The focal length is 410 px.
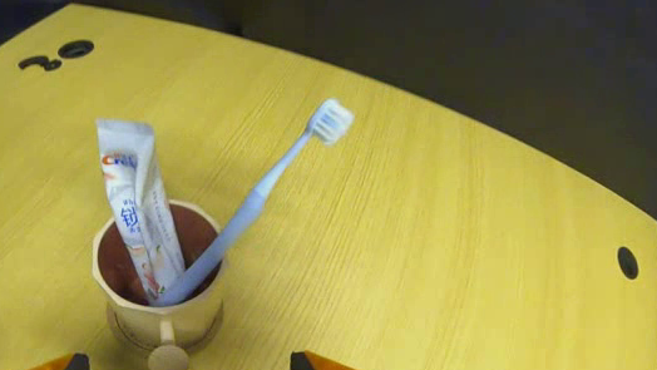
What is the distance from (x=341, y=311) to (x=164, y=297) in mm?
156

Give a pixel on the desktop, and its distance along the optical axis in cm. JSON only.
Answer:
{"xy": [449, 255], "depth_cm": 37.8}

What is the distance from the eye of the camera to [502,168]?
18.94 inches

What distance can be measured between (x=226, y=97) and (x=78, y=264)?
277 mm

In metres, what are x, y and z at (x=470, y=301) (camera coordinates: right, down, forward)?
(0.141, 0.117, 0.349)

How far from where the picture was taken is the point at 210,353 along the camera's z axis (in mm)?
268

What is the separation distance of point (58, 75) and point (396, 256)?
484 millimetres

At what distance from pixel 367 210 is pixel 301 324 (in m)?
0.14

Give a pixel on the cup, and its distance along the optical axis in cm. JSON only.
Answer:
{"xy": [161, 316], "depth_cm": 18.9}

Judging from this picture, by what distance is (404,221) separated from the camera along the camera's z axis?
391 mm

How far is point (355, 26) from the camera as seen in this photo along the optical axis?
45.5 centimetres

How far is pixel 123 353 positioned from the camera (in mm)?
248

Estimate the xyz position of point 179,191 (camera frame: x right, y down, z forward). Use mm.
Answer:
(-137, 7, 356)

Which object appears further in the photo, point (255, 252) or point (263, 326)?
point (255, 252)

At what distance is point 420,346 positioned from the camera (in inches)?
12.22

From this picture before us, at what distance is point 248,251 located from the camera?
1.089 feet

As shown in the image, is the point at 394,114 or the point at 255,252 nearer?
the point at 255,252

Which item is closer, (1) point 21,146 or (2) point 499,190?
(1) point 21,146

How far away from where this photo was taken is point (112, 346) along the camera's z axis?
248mm
